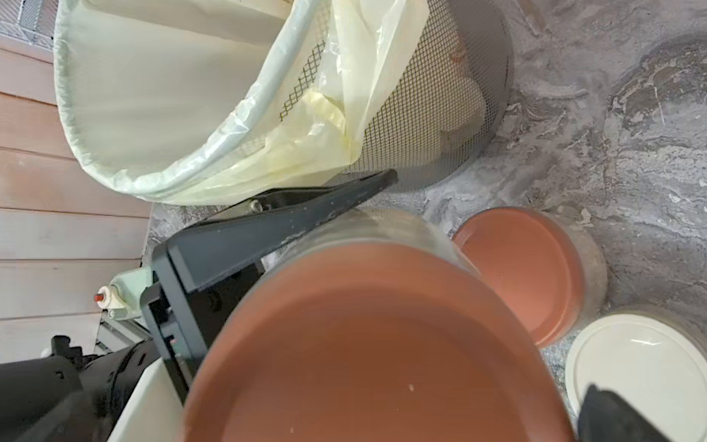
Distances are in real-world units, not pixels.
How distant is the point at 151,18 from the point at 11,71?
378 mm

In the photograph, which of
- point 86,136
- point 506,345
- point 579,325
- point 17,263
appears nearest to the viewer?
point 506,345

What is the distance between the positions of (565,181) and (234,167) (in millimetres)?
280

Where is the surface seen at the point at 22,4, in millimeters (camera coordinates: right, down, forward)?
(-384, -234, 543)

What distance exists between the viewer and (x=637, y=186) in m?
0.375

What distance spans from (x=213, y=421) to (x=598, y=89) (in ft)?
1.276

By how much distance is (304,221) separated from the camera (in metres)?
0.197

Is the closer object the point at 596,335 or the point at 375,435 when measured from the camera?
the point at 375,435

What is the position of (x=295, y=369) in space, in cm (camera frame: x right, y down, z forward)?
(-1.1, 2.5, 9.7)

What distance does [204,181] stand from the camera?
25.0 centimetres

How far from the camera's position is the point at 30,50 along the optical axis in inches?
25.05

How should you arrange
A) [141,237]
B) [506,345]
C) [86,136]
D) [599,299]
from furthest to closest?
[141,237] > [599,299] > [86,136] > [506,345]

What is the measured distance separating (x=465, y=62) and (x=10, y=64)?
0.589 m

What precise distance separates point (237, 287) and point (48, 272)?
0.656 m

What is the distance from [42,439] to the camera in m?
0.085

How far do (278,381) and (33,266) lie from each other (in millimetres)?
750

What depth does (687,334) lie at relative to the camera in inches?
11.72

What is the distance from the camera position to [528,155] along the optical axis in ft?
1.387

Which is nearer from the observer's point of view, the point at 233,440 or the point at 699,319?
the point at 233,440

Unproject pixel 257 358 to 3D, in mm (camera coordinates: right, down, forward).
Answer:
(-18, 23, 96)

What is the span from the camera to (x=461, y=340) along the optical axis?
95mm

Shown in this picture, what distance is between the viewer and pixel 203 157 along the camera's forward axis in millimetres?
229

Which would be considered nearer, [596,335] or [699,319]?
[596,335]
